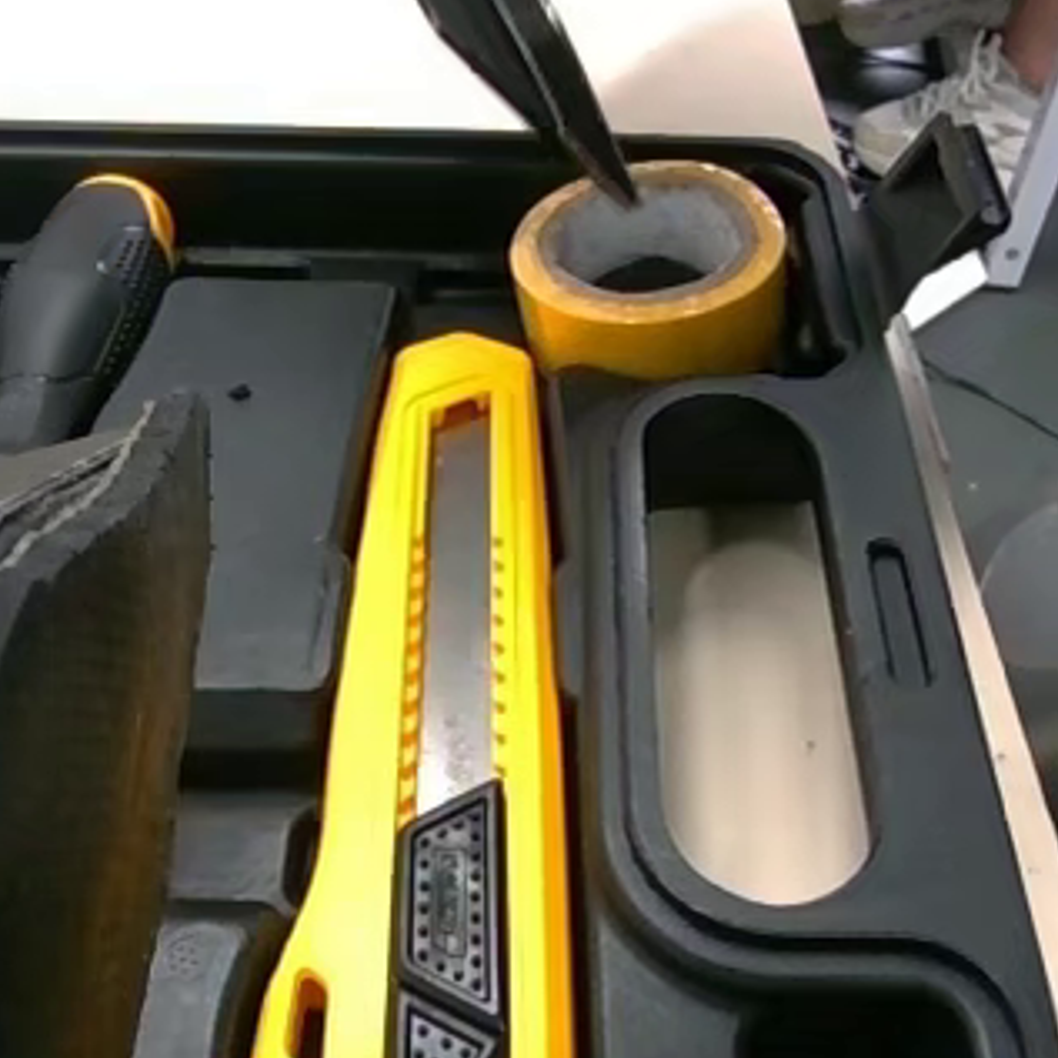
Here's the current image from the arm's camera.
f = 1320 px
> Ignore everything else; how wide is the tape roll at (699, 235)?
That'd be about 0.045 metres.
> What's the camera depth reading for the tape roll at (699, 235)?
Around 0.235 metres.
